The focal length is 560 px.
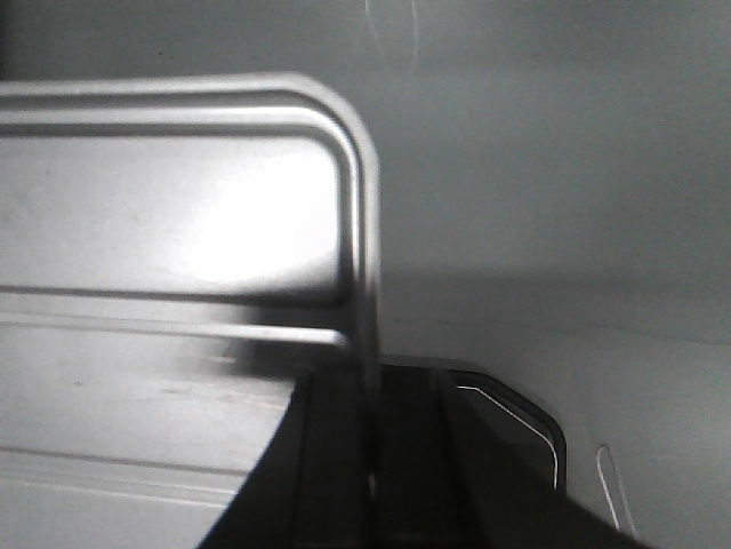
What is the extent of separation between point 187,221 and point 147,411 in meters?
0.06

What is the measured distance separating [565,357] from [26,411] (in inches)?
36.66

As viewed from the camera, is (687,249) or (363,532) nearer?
(363,532)

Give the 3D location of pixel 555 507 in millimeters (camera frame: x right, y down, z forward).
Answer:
(24, 32, 71)

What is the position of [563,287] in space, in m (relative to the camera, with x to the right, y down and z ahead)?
(0.315, 0.051, 0.900)

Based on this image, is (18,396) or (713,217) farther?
(713,217)

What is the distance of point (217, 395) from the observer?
151 mm

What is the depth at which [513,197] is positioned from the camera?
3.021ft

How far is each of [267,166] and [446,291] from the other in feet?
2.93

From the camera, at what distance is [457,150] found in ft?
3.07

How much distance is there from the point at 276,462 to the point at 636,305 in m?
0.95

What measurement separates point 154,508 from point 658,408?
99.0cm

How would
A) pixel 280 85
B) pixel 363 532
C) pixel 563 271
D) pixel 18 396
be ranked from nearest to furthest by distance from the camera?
pixel 363 532, pixel 280 85, pixel 18 396, pixel 563 271

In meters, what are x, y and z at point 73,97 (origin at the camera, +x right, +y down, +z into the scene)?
(-0.063, -0.034, 0.124)

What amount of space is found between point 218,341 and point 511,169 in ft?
2.76

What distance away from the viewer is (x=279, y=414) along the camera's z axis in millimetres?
146

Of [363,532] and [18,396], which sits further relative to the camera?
[18,396]

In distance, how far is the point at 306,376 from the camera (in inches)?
4.37

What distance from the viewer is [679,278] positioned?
2.968 ft

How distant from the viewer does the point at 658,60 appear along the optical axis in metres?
0.90

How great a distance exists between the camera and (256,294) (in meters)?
0.13

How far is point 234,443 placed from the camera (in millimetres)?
155

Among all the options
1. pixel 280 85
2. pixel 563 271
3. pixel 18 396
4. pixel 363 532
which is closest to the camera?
pixel 363 532
